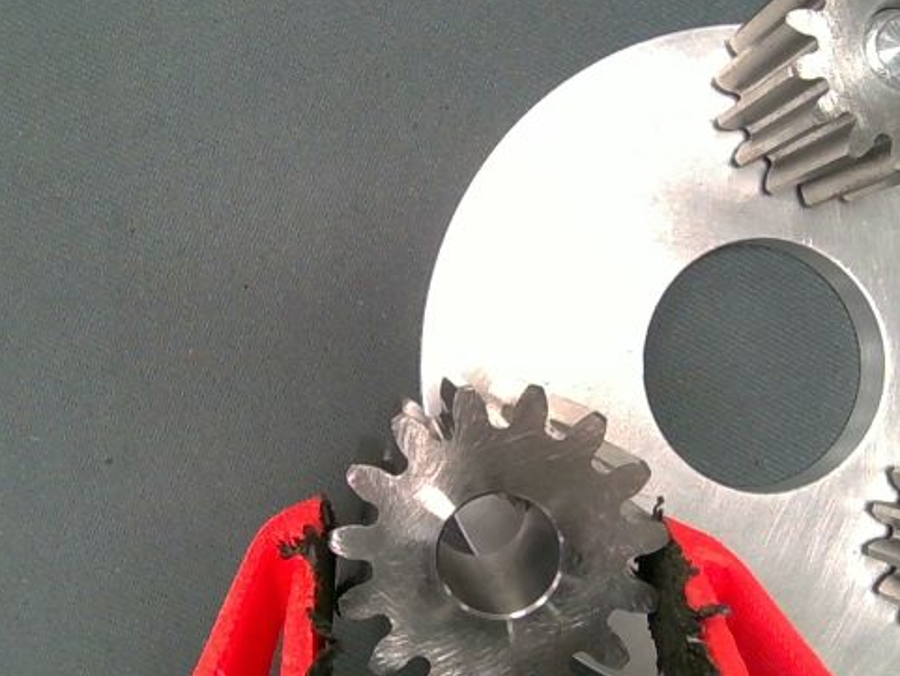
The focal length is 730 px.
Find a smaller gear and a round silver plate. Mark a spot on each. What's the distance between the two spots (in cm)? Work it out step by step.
Smaller gear: at (498, 557), depth ≈ 9.3 cm
Round silver plate: at (560, 276), depth ≈ 14.4 cm
Gap across the image ≈ 4.5 cm
Depth gap = 14.4 - 9.3 = 5.1 cm
Distance = √(gap across the image² + depth gap²) = √(4.5² + 5.1²) = 6.8 cm
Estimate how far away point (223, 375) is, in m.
0.145
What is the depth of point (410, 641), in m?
0.087
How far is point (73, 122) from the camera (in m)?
0.144
